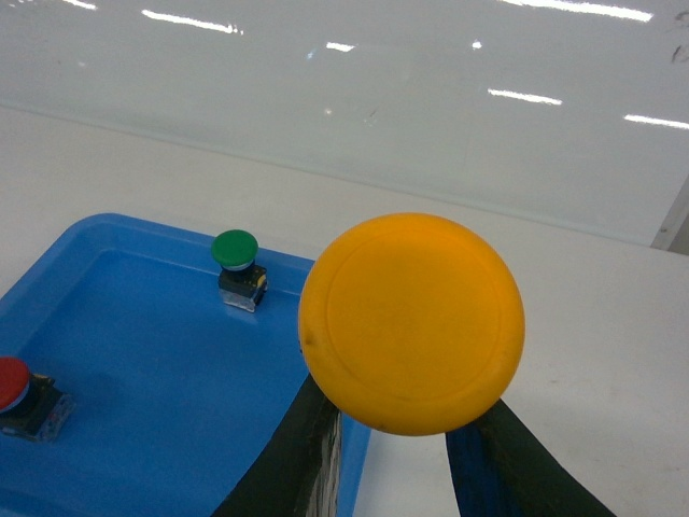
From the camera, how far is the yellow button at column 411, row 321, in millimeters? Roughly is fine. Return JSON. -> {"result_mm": 69}
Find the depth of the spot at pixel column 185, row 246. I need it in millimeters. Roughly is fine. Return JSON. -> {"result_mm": 412}
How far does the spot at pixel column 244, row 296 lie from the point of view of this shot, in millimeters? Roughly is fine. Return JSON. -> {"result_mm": 376}
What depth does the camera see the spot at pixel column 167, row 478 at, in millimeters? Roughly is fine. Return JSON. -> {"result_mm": 306}
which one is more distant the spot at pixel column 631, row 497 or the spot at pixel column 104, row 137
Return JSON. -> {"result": "spot at pixel column 104, row 137"}
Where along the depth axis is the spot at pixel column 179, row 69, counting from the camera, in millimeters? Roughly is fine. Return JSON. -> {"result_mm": 525}
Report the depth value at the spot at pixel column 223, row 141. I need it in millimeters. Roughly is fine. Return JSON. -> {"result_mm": 561}
